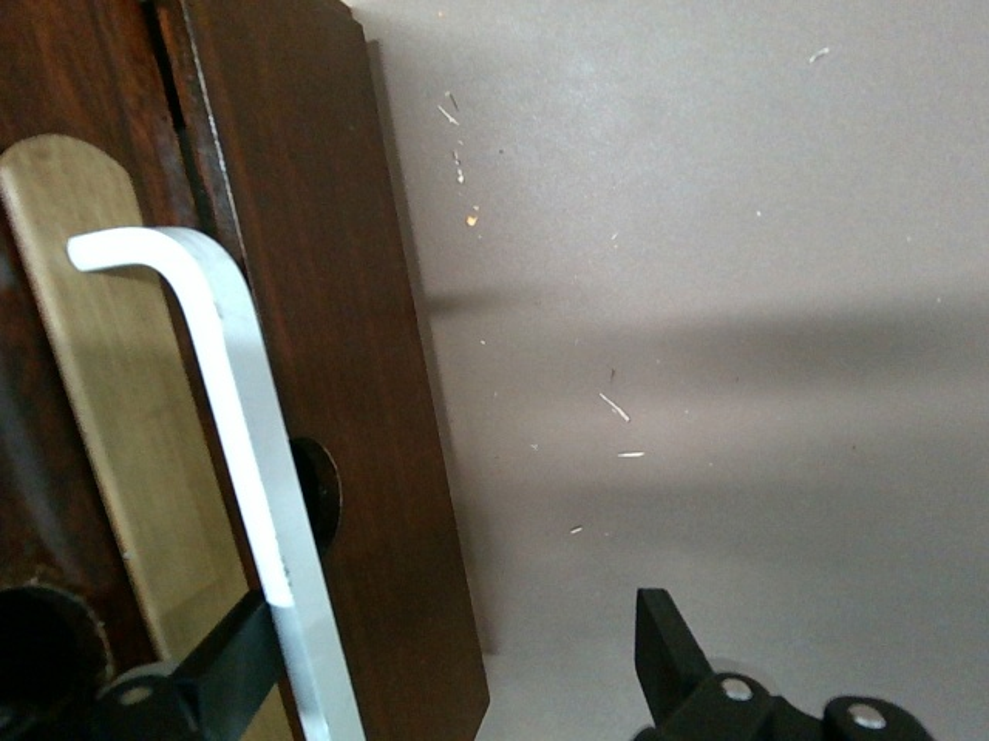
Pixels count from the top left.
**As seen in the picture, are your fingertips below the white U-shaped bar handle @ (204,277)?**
Yes.

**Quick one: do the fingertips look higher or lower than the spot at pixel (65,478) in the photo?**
In the photo, the fingertips appear lower than the spot at pixel (65,478).

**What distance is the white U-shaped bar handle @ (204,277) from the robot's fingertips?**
Close to 10.6 cm.

